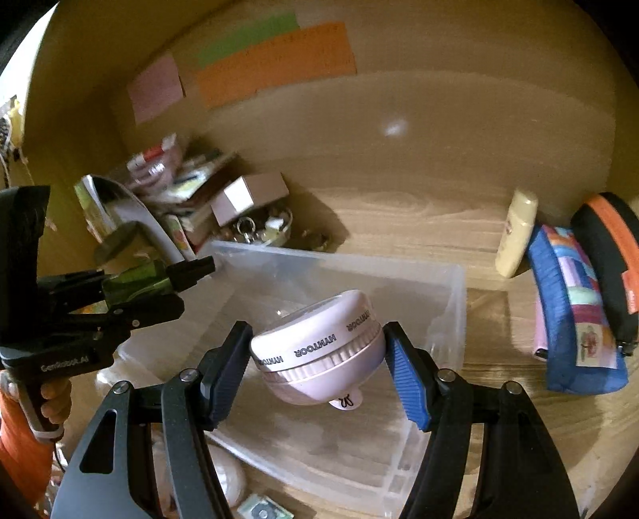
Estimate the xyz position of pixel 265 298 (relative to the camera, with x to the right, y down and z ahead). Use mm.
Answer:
(-59, 38, 285)

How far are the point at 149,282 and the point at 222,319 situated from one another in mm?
141

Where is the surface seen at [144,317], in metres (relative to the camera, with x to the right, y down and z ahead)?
(-0.110, 0.033, 0.129)

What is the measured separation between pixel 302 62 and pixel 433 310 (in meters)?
0.276

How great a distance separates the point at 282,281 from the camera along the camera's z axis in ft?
0.842

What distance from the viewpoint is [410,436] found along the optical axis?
14.3 centimetres

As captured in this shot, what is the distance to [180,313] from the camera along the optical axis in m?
0.155

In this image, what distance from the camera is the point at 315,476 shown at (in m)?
0.135

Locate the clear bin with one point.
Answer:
[447,280]

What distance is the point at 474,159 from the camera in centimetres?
20.1

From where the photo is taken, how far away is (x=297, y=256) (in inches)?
8.45

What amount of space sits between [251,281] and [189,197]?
0.412 ft

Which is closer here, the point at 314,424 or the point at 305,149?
the point at 314,424

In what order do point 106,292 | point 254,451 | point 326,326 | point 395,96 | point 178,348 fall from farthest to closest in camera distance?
point 178,348
point 395,96
point 254,451
point 106,292
point 326,326

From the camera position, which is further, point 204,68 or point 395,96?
point 204,68

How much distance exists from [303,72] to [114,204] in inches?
12.79

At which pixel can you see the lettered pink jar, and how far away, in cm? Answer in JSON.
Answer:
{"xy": [320, 347], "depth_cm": 8.6}

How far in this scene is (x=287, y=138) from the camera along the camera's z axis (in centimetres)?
26.6

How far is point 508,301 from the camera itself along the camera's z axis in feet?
0.669
